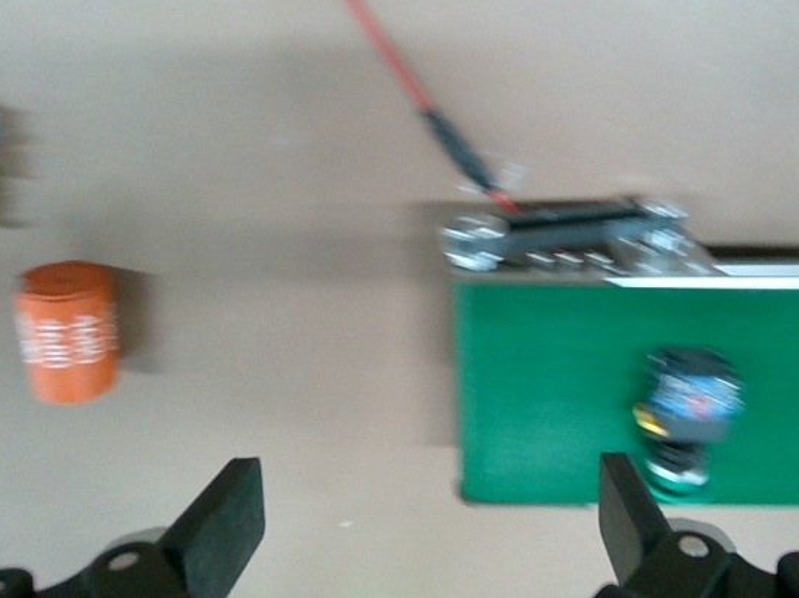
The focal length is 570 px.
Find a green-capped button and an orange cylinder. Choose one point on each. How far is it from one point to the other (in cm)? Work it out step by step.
Green-capped button: at (684, 417), depth ≈ 30.1 cm
Orange cylinder: at (68, 333), depth ≈ 33.6 cm
Gap across the image ≈ 35.4 cm
Depth gap = 33.6 − 30.1 = 3.5 cm
Total distance = √(gap across the image² + depth gap²) = √(35.4² + 3.5²) = 35.6 cm
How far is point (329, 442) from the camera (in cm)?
41.7
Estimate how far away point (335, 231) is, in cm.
34.7
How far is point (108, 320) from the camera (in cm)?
35.6
